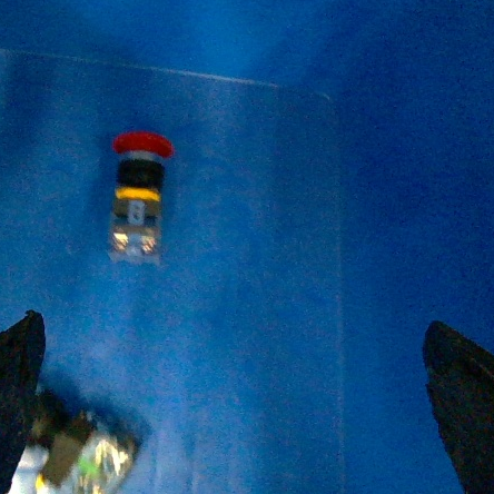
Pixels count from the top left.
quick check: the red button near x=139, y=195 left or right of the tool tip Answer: left
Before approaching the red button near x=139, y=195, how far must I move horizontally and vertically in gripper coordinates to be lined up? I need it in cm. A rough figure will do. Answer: left 5 cm; down 5 cm
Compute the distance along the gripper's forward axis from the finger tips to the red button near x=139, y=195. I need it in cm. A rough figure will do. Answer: 18 cm
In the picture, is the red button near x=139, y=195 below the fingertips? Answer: no
